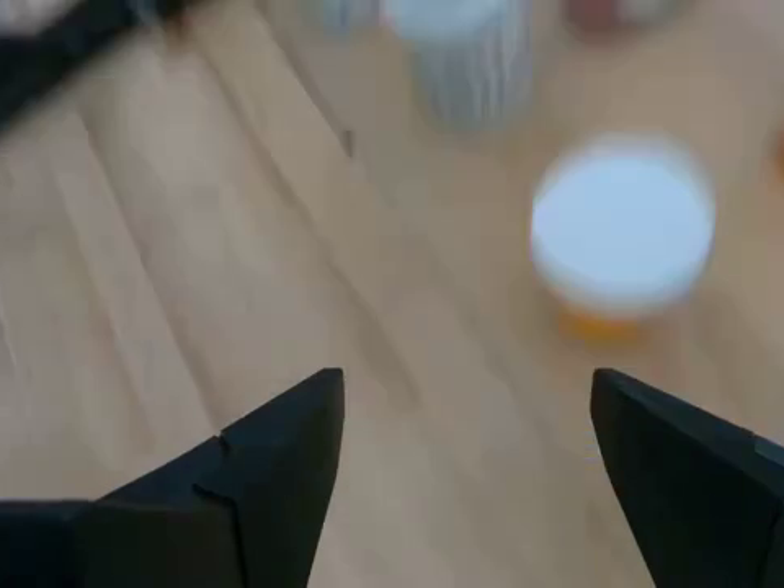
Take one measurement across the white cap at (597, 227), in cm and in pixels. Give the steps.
Physical span ≈ 4.5 cm
Endpoints: (531, 227), (714, 227)
Span in pixels = 714 - 531 = 183 px
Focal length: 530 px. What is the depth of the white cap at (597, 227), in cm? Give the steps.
Distance = focal length · physical span / span in pixels = 530 · 4.5 / 183 = 13.0 cm
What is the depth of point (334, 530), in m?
0.34
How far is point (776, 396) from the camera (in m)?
0.17
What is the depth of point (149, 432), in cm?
39.3
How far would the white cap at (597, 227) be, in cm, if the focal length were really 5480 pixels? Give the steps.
Distance = focal length · physical span / span in pixels = 5480 · 4.5 / 183 = 134.8 cm
